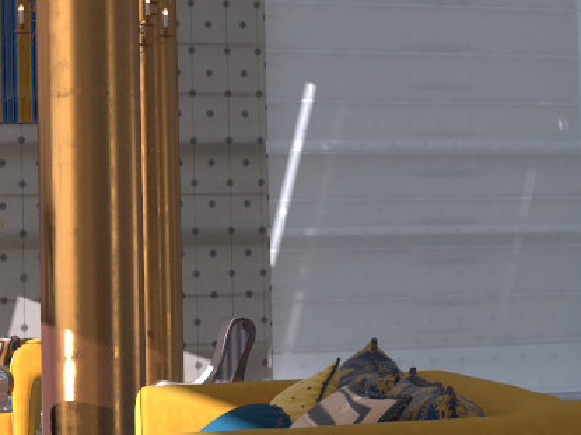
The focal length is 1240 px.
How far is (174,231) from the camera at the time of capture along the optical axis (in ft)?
35.1

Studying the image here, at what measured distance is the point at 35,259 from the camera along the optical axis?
40.2 feet

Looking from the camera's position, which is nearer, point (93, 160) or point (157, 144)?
point (93, 160)

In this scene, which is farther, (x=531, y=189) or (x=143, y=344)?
(x=531, y=189)

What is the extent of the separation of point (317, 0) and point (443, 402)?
10.3 metres

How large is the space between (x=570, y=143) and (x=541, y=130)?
1.15ft

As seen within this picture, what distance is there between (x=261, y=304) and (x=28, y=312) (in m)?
2.22

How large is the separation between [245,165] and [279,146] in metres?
0.40

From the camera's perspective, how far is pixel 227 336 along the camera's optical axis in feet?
29.2

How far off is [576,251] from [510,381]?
1.54 metres

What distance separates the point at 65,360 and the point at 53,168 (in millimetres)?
919

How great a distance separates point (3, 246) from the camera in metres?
12.2

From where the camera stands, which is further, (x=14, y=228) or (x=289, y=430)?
(x=14, y=228)

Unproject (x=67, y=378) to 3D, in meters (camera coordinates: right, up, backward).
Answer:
(-1.05, -0.77, -6.02)

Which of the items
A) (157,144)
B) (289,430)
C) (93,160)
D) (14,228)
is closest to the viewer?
(289,430)

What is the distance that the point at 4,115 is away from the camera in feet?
40.1

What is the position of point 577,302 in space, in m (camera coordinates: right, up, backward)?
(3.01, -0.90, -12.80)

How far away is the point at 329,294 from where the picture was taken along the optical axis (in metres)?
12.4

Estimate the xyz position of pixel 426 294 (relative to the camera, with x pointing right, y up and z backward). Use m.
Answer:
(1.38, -0.79, -12.59)

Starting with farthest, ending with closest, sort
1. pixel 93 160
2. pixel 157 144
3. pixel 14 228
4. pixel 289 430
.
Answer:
pixel 14 228 → pixel 157 144 → pixel 93 160 → pixel 289 430

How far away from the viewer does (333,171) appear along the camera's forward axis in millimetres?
12546

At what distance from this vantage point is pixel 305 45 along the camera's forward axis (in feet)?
41.3

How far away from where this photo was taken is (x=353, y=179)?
41.2 ft
